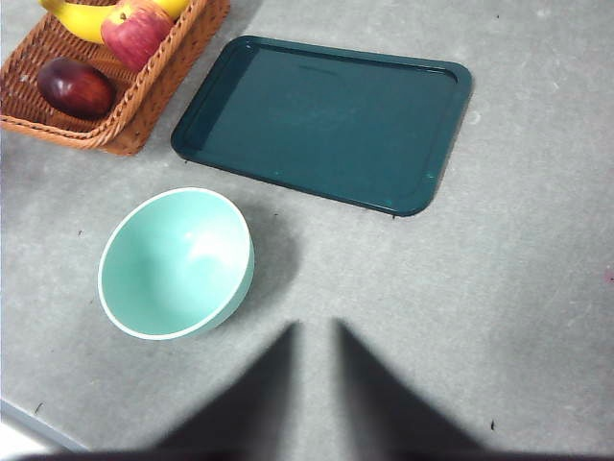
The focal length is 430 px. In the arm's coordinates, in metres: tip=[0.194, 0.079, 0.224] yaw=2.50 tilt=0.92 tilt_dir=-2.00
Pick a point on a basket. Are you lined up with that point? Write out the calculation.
Basket: pixel (120, 133)
Going straight down, the gripper lands at: (392, 417)
Gap right in the image: about -0.229 m
Gap up in the image: about 0.246 m
Image right, in the arm's axes = (cos(yaw), sin(yaw)) = (cos(2.50), sin(2.50)) = (-0.801, 0.598)
Image up, in the arm's axes = (-sin(yaw), cos(yaw)) = (-0.598, -0.801)
Move = gap right * image right + gap up * image up = -0.229 * (-0.801, 0.598) + 0.246 * (-0.598, -0.801) = (0.036, -0.334) m
Goal = tip + move = (0.194, 0.079) + (0.036, -0.334) = (0.230, -0.255) m
Length of the move = sqrt(0.036^2 + (-0.334)^2) = 0.336 m
Lined up (within 0.02 m)? 0.336 >= 0.02, so no
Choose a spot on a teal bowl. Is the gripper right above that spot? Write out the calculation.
Teal bowl: pixel (176, 269)
Going straight down, the gripper lands at: (392, 417)
Gap right in the image: about -0.178 m
Gap up in the image: about 0.123 m
Image right, in the arm's axes = (cos(yaw), sin(yaw)) = (cos(2.50), sin(2.50)) = (-0.801, 0.598)
Image up, in the arm's axes = (-sin(yaw), cos(yaw)) = (-0.598, -0.801)
Move = gap right * image right + gap up * image up = -0.178 * (-0.801, 0.598) + 0.123 * (-0.598, -0.801) = (0.069, -0.205) m
Goal = tip + move = (0.194, 0.079) + (0.069, -0.205) = (0.263, -0.126) m
Length of the move = sqrt(0.069^2 + (-0.205)^2) = 0.216 m
Lined up (within 0.02 m)? 0.216 >= 0.02, so no
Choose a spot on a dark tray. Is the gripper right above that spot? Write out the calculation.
Dark tray: pixel (352, 127)
Going straight down, the gripper lands at: (392, 417)
Gap right in the image: about -0.014 m
Gap up in the image: about 0.247 m
Image right, in the arm's axes = (cos(yaw), sin(yaw)) = (cos(2.50), sin(2.50)) = (-0.801, 0.598)
Image up, in the arm's axes = (-sin(yaw), cos(yaw)) = (-0.598, -0.801)
Move = gap right * image right + gap up * image up = -0.014 * (-0.801, 0.598) + 0.247 * (-0.598, -0.801) = (-0.136, -0.206) m
Goal = tip + move = (0.194, 0.079) + (-0.136, -0.206) = (0.058, -0.127) m
Length of the move = sqrt((-0.136)^2 + (-0.206)^2) = 0.247 m
Lined up (within 0.02 m)? 0.247 >= 0.02, so no
